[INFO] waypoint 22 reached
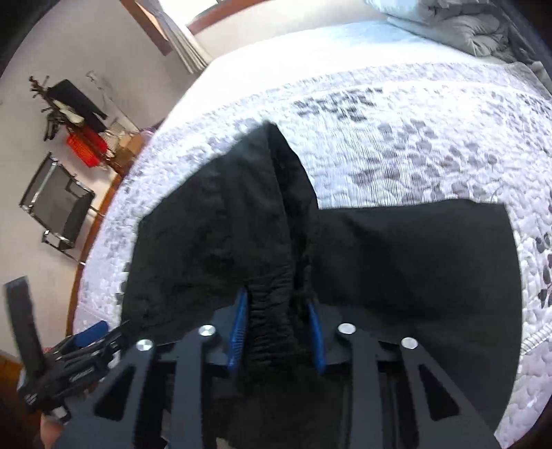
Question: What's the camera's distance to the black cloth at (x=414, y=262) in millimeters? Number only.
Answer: 118

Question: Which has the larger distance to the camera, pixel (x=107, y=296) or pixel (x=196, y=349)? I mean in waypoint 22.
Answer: pixel (x=107, y=296)

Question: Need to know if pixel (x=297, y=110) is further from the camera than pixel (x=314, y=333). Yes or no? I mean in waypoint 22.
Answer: yes

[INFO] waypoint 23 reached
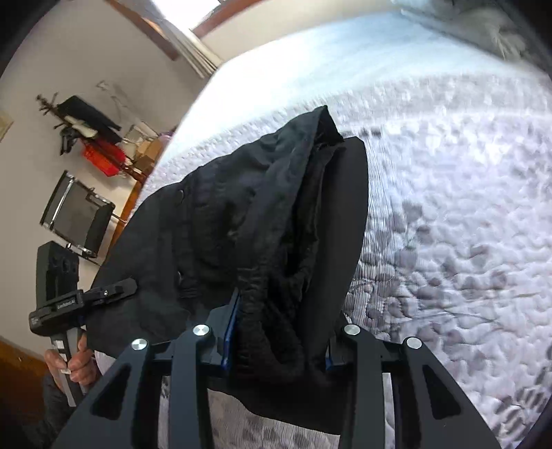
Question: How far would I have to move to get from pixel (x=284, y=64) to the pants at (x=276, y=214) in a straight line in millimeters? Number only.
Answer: 808

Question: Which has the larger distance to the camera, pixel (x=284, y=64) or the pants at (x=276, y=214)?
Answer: pixel (x=284, y=64)

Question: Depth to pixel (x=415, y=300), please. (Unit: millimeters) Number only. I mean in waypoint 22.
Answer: 112

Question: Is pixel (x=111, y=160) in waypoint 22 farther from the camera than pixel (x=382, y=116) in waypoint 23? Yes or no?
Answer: yes

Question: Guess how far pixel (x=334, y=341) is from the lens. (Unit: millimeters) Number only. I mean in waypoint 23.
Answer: 72

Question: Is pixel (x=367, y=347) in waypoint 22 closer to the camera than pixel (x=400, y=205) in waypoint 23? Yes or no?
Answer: yes

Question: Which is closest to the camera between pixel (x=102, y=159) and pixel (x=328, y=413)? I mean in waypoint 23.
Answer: pixel (x=328, y=413)

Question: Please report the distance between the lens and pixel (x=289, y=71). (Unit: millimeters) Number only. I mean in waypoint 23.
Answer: 554

